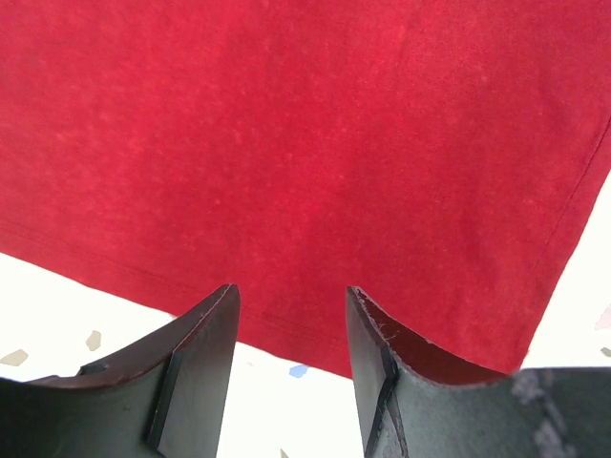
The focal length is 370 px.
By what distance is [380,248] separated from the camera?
0.22 m

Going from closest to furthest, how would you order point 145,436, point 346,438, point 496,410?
1. point 496,410
2. point 145,436
3. point 346,438

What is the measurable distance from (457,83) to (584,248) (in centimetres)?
11.6

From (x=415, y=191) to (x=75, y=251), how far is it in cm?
22.3

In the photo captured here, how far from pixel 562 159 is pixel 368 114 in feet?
0.35

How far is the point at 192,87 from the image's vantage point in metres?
0.22

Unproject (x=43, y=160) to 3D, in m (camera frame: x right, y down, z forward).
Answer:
(-0.175, -0.047, 0.240)

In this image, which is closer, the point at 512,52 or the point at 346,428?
the point at 512,52

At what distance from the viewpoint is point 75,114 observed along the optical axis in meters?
0.23

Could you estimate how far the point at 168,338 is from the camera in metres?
0.09

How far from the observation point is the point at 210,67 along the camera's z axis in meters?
0.22

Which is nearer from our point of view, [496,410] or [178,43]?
[496,410]

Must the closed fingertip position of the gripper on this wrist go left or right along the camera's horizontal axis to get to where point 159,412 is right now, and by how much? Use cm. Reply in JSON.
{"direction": "left", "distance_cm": 2.0}

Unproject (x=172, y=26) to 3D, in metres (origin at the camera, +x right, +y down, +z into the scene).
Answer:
(-0.082, -0.121, 0.216)

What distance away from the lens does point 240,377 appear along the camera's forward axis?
0.24 m

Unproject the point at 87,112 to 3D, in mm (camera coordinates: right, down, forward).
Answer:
(-141, -75, 231)

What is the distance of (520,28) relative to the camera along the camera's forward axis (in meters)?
0.19

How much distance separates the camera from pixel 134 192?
0.23 metres

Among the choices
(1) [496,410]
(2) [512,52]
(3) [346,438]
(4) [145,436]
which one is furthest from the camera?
(3) [346,438]

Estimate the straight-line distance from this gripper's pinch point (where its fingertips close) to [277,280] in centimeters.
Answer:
8.4

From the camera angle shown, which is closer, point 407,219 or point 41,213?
point 407,219

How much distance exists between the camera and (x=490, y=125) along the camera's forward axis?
0.20 metres

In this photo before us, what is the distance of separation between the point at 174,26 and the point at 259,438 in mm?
267

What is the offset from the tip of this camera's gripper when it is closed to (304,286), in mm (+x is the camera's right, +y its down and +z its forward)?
(3, 9, 81)

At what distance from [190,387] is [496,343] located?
19.4 centimetres

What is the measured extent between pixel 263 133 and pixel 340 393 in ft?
0.56

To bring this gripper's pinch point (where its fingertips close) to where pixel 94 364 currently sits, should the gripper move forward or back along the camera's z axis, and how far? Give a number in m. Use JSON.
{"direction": "back", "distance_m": 0.074}
